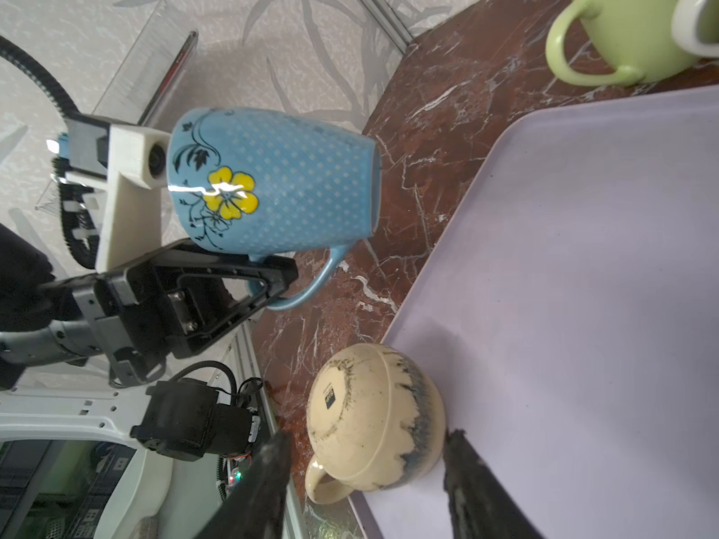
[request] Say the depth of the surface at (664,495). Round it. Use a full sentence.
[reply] The surface at (664,495) has a depth from the camera of 0.14 m.
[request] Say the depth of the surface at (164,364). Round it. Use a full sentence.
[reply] The surface at (164,364) has a depth from the camera of 0.20 m.
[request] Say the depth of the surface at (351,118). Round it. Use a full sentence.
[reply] The surface at (351,118) has a depth from the camera of 0.73 m.
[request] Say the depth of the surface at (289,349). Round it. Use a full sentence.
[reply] The surface at (289,349) has a depth from the camera of 0.51 m.
